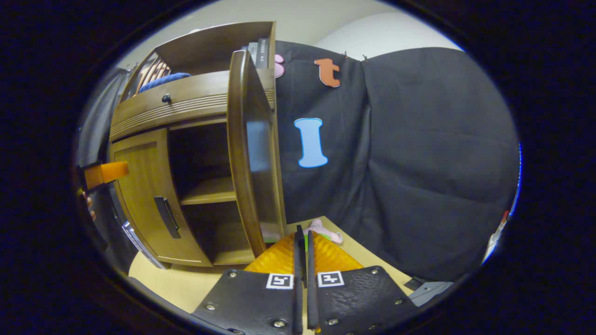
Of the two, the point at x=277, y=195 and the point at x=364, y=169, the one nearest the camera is the point at x=277, y=195.
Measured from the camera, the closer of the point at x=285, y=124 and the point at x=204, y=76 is the point at x=204, y=76.
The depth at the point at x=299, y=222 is 79.9 cm.
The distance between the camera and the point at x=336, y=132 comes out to 78.5 cm.
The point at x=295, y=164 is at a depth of 75.4 cm.
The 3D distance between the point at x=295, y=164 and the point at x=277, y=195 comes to 40.0 cm.
